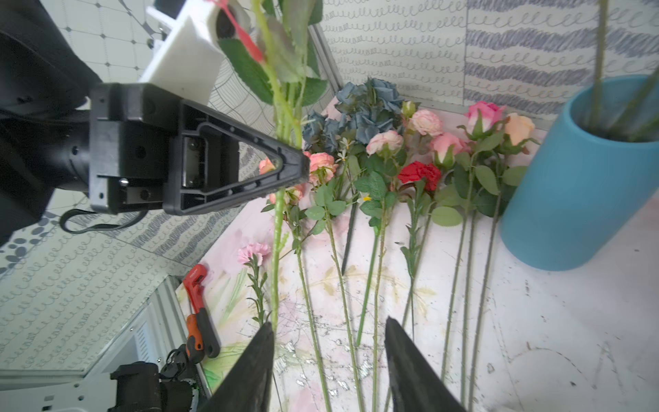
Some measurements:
Query: Could you tell me the side and height adjustment to line the gripper up with the blue vase seen at (591, 179)?
[A] left: 208 mm, then up: 21 mm
[B] right: 208 mm, then down: 21 mm
[C] left: 208 mm, then down: 21 mm
[D] right: 208 mm, then up: 21 mm
Result: D
Query: sideways move needed to align with the salmon-pink rose seen at (520, 126)?
[A] left: 304 mm
[B] right: 304 mm
Result: B
Query: Is the red carnation seen at (417, 170) left or right of the robot hand?
[A] left
[B] right
Result: B
Query: Where does the pink flower seen at (390, 138) sit laterally compared with the fingertips?
[A] left: 118 mm
[B] right: 118 mm
Result: B
Query: In the eye-in-hand camera, how far vertically is the salmon-pink rose seen at (520, 126) from the gripper's approach line?
[A] down: 24 mm
[B] up: 24 mm
Result: B
